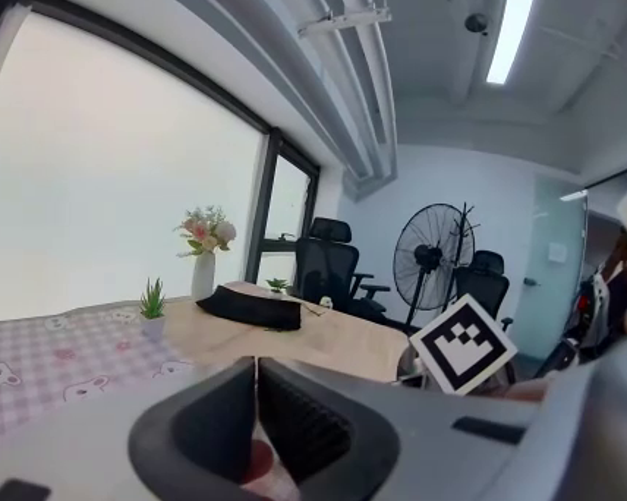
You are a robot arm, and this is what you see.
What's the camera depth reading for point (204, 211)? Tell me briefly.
Somewhere near 0.64 meters.
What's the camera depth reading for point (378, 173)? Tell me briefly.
Somewhere near 3.07 meters.
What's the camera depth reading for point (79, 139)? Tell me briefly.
Somewhere near 0.48 meters.
